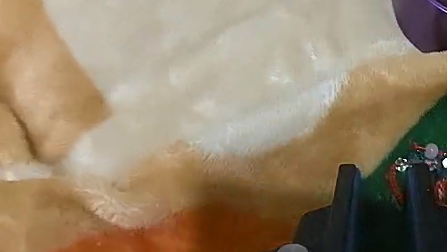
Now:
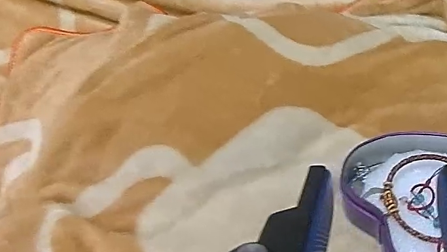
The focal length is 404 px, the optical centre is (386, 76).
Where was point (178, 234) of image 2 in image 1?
out of view
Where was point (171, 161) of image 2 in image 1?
out of view
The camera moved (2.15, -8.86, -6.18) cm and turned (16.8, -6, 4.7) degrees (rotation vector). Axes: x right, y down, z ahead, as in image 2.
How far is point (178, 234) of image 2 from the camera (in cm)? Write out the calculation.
Same point in image 1: out of view, so can't triangulate
Depth by eye ≈ 21.4 cm
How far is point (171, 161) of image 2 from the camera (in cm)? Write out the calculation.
Same point in image 1: out of view, so can't triangulate
Depth by eye ≈ 24.2 cm
